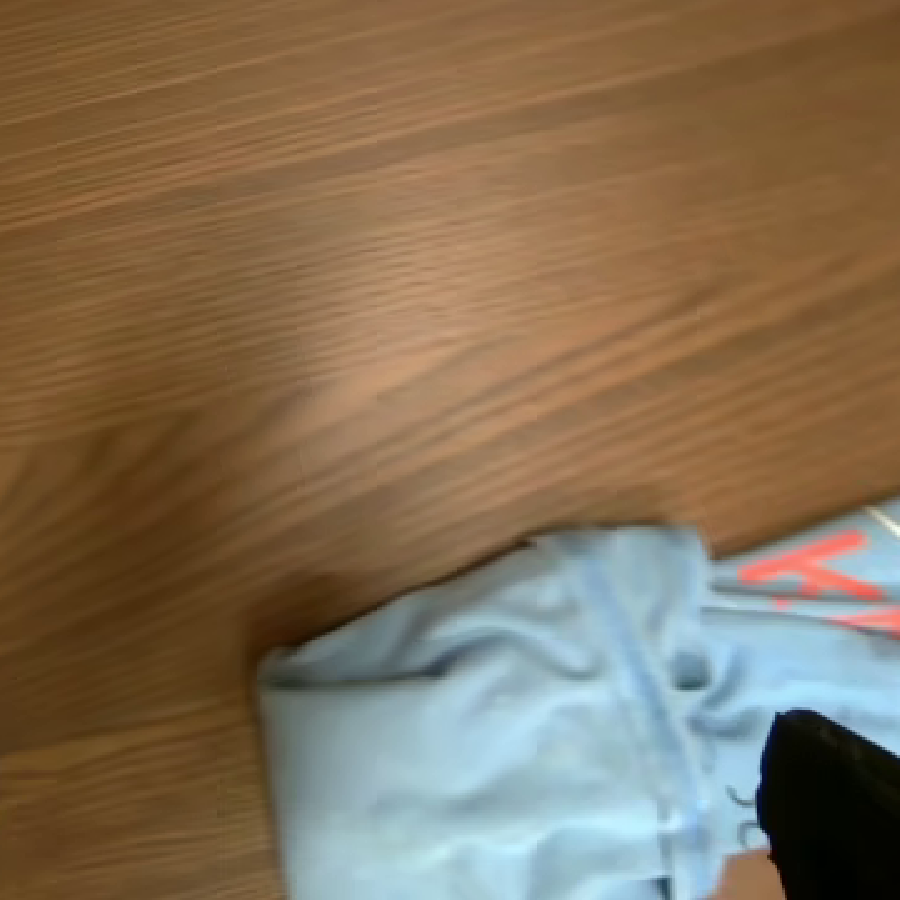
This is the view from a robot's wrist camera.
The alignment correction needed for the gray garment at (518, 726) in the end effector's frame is 5.5 centimetres right and 16.5 centimetres down.
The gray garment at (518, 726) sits 24.2 centimetres from the gripper's fingertips.
